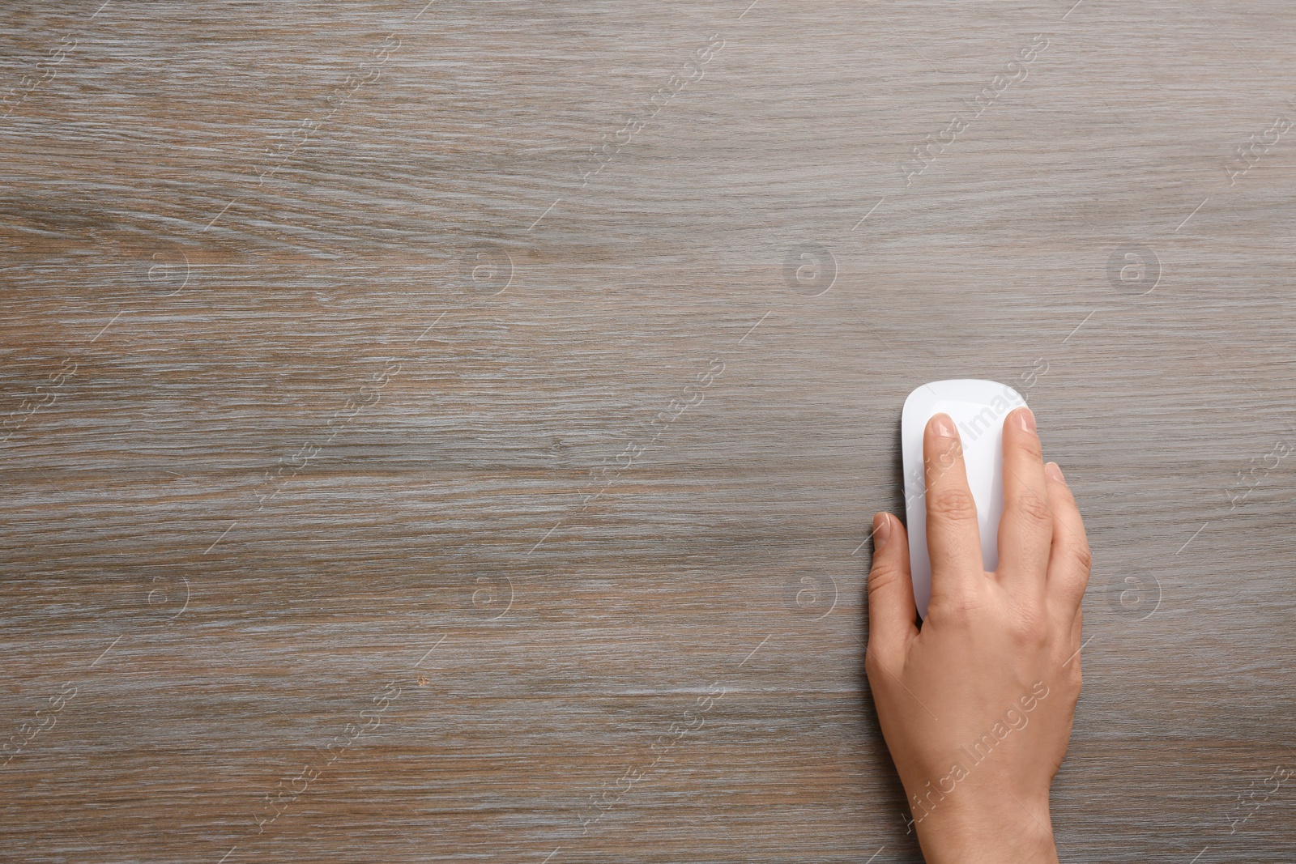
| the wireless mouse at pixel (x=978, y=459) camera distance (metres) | 0.42 |
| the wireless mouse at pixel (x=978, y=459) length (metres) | 0.11 |
